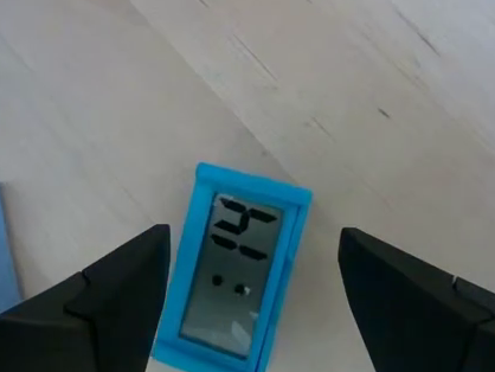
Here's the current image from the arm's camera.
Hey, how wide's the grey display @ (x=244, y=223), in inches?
0.8 inches
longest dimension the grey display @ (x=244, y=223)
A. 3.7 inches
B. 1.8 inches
B
